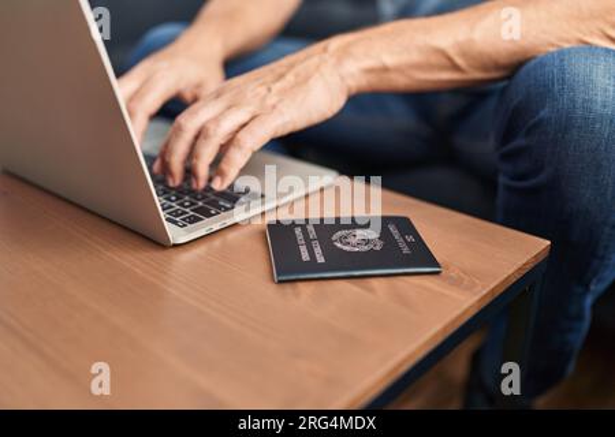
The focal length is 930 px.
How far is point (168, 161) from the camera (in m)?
0.767
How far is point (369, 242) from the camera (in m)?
0.693
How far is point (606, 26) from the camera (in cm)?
79.6
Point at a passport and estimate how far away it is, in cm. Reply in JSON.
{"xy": [347, 249], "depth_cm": 68.3}
